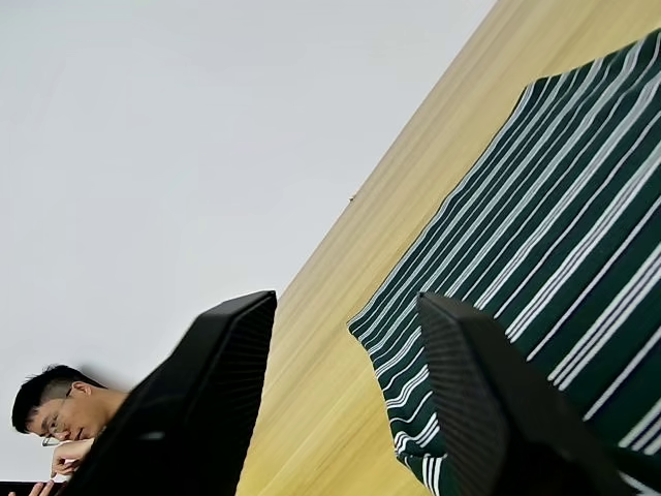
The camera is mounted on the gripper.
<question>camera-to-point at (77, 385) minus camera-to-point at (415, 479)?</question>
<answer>0.664 meters</answer>
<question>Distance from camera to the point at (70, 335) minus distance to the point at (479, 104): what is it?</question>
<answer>0.444 meters</answer>
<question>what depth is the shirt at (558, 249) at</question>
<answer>0.187 meters</answer>
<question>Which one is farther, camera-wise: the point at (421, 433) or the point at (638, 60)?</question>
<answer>the point at (638, 60)</answer>
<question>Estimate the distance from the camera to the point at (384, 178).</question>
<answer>0.566 meters</answer>
